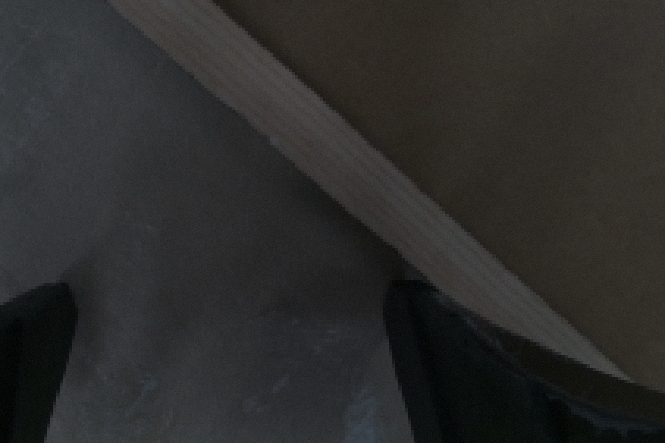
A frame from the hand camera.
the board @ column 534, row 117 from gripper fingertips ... 0.09 m
